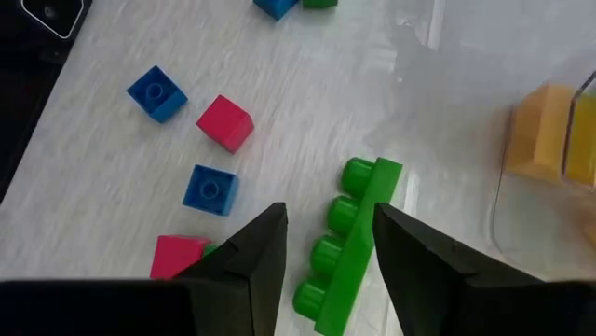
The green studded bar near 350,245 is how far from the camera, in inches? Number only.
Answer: 8.3
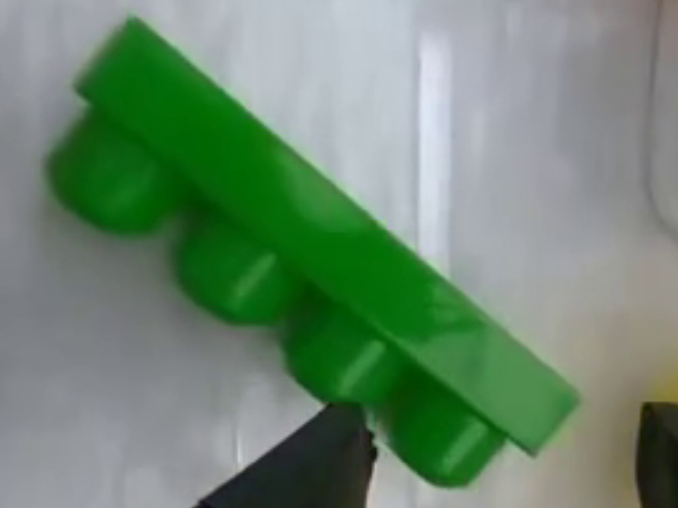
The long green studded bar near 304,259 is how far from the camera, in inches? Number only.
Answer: 6.8
